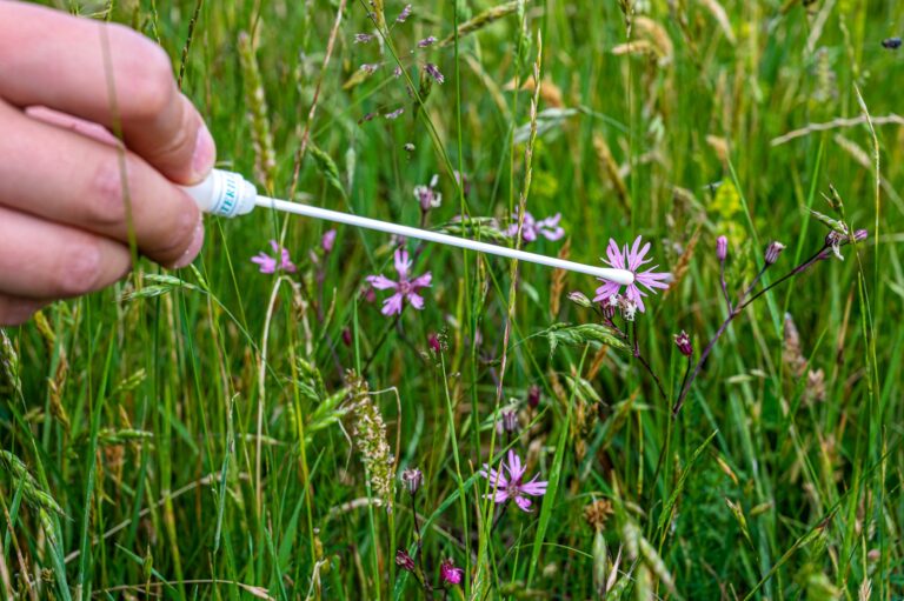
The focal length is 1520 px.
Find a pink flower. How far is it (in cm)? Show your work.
Position in the image: (633, 267)
Edge pixels: (610, 238), (645, 309)
Apparent size = √((645 − 610)² + (309 − 238)²) = 79 px
True size ≈ 2.7 cm
Distance from the camera = focal length × true size / apparent size = 1520 × 2.7 / 79 = 51.9 cm
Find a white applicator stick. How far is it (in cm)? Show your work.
Position in the image: (245, 201)
Edge pixels: (188, 187), (633, 279)
Apparent size = √((633 − 188)² + (279 − 187)²) = 454 px
True size ≈ 14.1 cm
Distance from the camera = focal length × true size / apparent size = 1520 × 14.1 / 454 = 47.2 cm
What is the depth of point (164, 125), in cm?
43.3
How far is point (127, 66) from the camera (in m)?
0.421
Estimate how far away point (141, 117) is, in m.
0.426
